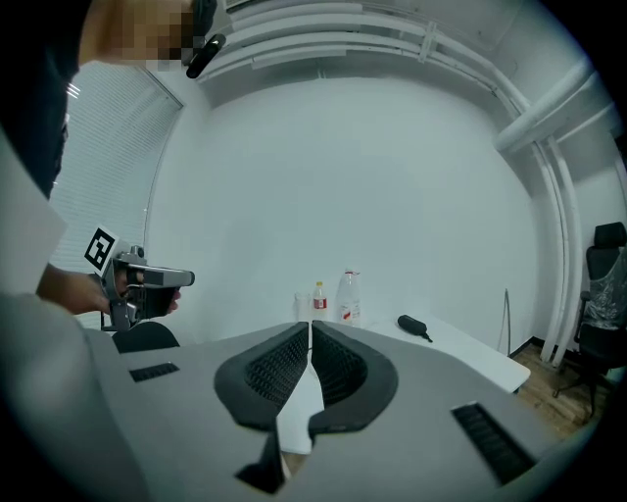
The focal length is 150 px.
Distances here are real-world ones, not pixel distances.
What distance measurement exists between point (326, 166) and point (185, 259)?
1.122 meters

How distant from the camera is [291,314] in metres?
0.766

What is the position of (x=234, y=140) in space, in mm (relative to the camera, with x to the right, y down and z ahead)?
(-588, -807, 885)

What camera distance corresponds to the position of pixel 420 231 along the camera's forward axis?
0.710 meters

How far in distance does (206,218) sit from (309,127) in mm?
911

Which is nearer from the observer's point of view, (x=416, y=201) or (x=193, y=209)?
(x=416, y=201)

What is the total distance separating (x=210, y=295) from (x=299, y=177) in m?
0.918

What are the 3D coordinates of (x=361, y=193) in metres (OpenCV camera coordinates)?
(0.266, -0.301, 0.760)

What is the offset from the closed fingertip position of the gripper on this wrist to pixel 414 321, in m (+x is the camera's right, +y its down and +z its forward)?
(0.465, 0.274, 0.445)

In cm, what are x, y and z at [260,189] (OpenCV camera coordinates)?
(-31.9, -35.4, 82.6)

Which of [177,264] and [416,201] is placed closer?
[416,201]

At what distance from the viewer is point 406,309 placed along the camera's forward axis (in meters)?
0.695

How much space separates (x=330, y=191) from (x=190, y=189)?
104.0 cm

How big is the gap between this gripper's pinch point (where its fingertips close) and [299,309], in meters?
0.628

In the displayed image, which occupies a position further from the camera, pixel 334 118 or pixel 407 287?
pixel 334 118

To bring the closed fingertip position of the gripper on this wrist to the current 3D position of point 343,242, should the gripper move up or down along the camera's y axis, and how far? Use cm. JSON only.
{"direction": "up", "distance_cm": 8.4}

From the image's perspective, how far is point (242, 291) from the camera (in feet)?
2.621

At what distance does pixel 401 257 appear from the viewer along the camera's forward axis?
717mm

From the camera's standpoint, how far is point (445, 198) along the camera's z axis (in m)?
0.697

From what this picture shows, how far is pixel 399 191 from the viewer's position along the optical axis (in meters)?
0.736

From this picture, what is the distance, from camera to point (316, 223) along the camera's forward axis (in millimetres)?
778

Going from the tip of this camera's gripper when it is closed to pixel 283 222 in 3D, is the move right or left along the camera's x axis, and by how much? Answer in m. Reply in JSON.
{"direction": "left", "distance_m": 0.157}

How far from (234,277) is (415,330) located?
970mm

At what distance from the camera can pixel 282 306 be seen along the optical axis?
77.3 centimetres

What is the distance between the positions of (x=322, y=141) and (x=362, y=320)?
106.8 centimetres
